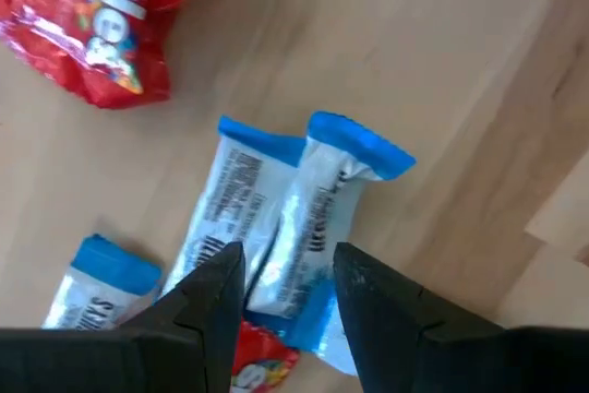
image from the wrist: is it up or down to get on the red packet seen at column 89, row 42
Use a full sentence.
To face the red packet seen at column 89, row 42 head-on, the arm should shift in its camera frame up.
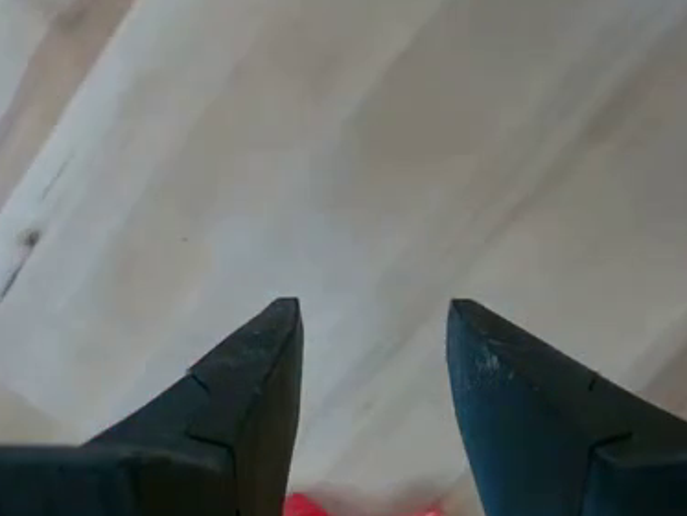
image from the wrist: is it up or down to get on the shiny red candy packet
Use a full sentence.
To face the shiny red candy packet head-on, the arm should shift in its camera frame down.
